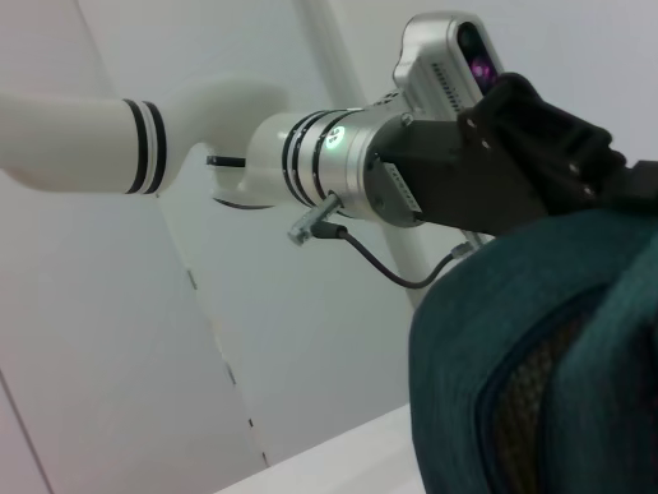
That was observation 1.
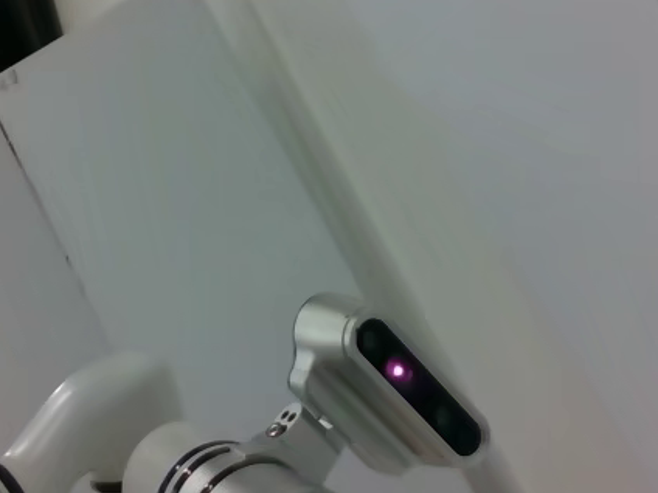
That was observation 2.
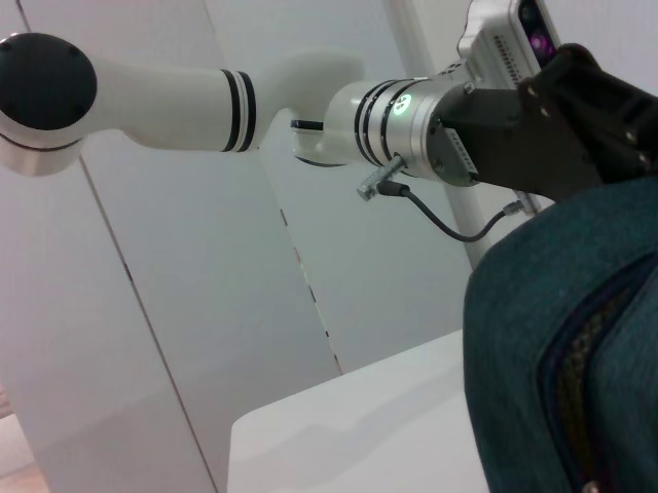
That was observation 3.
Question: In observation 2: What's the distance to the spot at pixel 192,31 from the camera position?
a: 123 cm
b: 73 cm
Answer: a: 123 cm

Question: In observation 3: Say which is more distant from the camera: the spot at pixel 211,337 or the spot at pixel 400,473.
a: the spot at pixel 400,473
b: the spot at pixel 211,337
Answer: b: the spot at pixel 211,337

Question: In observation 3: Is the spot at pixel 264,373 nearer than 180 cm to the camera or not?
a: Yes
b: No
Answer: a: Yes

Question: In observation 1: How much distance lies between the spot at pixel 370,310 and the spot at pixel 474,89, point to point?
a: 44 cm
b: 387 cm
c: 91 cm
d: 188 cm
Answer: c: 91 cm

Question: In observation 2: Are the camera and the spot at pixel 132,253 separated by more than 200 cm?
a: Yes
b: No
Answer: b: No

